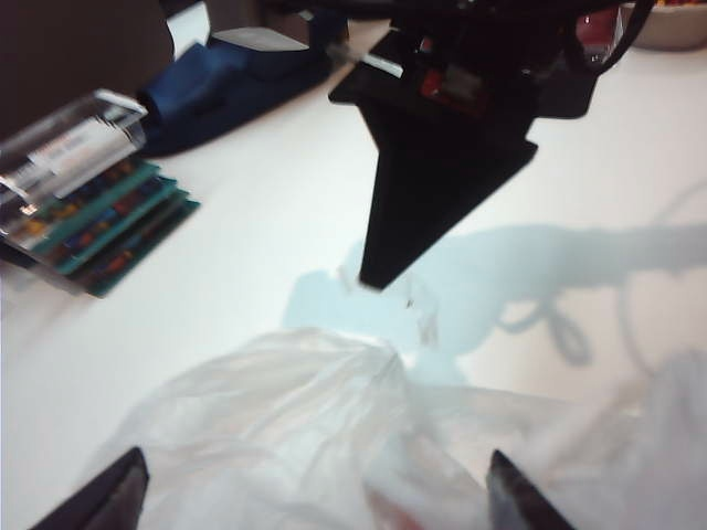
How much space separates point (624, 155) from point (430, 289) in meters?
0.215

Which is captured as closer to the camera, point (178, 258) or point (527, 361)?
point (527, 361)

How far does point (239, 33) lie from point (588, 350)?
0.840ft

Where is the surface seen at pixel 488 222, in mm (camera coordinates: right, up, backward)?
(100, 35, -399)

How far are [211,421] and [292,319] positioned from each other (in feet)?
0.286

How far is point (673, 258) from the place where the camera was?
13.39 inches

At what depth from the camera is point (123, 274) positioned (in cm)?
43.4

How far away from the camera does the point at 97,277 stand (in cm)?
43.0

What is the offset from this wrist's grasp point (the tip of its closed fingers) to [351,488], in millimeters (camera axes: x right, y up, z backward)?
(3, -81, -173)

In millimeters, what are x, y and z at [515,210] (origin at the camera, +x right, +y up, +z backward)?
(122, 45, -403)

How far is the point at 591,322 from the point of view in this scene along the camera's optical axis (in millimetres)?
317

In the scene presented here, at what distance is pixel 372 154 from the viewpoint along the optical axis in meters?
0.498

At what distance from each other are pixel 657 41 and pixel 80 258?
0.601 m

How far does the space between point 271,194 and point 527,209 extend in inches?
9.20

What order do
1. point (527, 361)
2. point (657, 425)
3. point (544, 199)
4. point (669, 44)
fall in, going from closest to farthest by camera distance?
point (657, 425) → point (527, 361) → point (544, 199) → point (669, 44)

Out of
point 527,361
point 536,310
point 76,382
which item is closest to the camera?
point 527,361

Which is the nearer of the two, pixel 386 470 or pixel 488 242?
pixel 386 470

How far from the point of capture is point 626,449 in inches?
10.20

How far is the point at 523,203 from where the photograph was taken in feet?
1.333

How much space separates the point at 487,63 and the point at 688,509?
0.223 metres

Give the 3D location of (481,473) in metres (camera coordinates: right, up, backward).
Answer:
(0.062, -0.109, -0.265)

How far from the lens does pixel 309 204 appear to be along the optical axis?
1.498 feet

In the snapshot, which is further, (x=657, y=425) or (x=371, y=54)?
(x=371, y=54)

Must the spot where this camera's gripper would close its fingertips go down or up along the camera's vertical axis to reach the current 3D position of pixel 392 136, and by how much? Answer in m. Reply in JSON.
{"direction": "up", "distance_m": 0.083}

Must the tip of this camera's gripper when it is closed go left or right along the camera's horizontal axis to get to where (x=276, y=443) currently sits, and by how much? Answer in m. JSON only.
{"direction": "left", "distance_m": 0.042}

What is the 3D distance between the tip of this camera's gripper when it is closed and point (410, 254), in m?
0.109

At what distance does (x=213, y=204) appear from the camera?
0.484 meters
